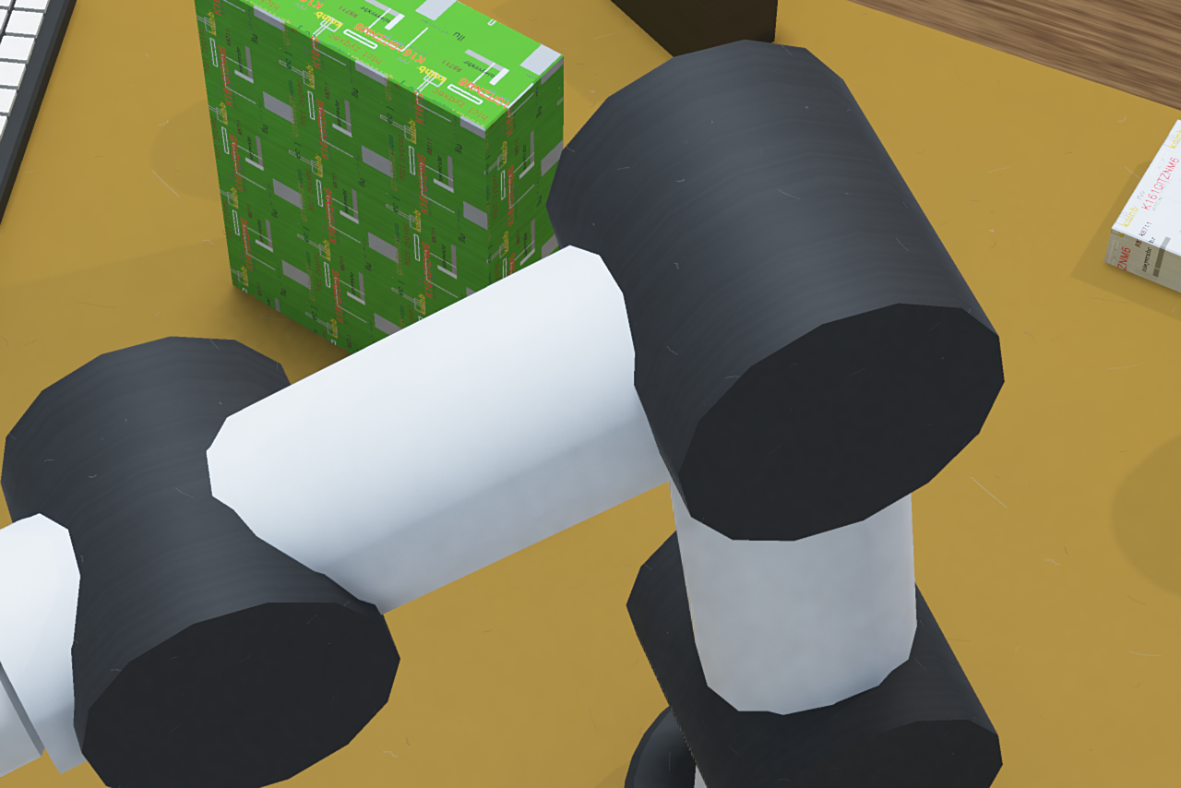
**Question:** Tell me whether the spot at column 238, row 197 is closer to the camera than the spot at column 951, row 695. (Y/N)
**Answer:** N

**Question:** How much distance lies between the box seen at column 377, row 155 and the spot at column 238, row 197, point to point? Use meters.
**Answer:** I'd say 0.12 metres.

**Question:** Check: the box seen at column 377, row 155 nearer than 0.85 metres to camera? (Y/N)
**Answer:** N

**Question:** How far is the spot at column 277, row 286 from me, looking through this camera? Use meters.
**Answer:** Close to 1.33 metres.

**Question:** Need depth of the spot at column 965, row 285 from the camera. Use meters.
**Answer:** Its depth is about 0.84 metres.

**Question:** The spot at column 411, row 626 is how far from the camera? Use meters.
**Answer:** Roughly 1.23 metres.

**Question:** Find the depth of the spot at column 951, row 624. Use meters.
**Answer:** I'd estimate 1.24 metres.

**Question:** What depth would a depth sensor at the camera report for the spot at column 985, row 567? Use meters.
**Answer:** Close to 1.26 metres.

